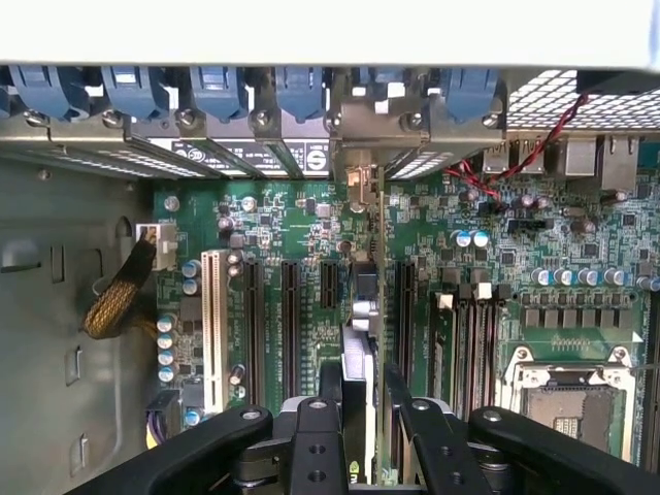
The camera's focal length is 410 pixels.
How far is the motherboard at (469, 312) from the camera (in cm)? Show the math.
True size ≈ 27.3 cm
Edges: (159, 312), (650, 312)
Size in pixels = 650 − 159 = 491 px
Depth = focal length × true size ÷ size in pixels = 410 × 27.3 ÷ 491 = 22.8 cm
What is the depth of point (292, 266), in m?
0.219
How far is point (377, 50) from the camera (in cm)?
6.6
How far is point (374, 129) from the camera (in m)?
0.109
